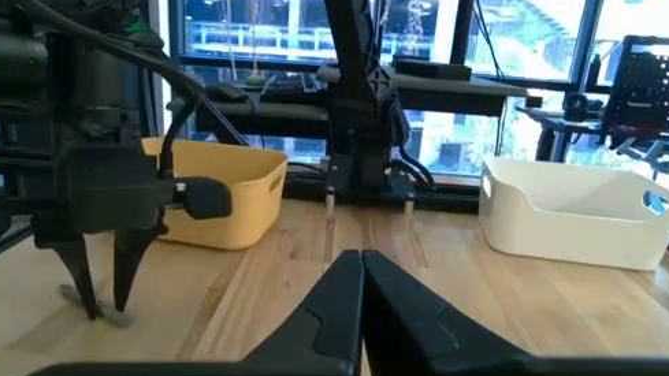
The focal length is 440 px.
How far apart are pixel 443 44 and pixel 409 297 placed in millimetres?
3149

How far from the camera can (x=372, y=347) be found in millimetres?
88

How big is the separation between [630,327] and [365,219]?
29.3 centimetres

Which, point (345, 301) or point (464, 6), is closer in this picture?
point (345, 301)

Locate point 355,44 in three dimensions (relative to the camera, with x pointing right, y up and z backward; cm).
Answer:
(2.4, 17.0, -52.4)

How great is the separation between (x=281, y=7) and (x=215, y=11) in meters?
0.510

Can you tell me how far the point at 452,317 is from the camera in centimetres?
7.1

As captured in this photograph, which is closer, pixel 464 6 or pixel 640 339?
pixel 640 339

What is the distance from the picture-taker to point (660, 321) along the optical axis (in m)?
0.387

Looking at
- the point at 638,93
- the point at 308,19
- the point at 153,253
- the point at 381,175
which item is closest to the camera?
the point at 153,253

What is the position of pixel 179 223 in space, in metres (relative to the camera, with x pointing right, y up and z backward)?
(-0.159, -0.036, -0.448)

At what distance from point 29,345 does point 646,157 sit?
3.730m

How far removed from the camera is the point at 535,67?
133.00 inches

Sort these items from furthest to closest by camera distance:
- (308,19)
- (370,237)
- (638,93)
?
(308,19) → (638,93) → (370,237)

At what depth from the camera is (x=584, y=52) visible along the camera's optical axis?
131.05 inches

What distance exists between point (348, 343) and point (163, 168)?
0.247 meters

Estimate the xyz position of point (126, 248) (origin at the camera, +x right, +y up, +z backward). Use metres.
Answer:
(-0.136, -0.039, -0.283)

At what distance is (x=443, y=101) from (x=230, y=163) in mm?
589

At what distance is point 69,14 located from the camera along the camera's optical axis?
231 mm

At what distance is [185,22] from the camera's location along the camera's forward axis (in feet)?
10.993

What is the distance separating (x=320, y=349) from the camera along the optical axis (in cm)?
6.0

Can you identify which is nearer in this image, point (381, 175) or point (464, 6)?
point (381, 175)

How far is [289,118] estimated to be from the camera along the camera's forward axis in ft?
3.153
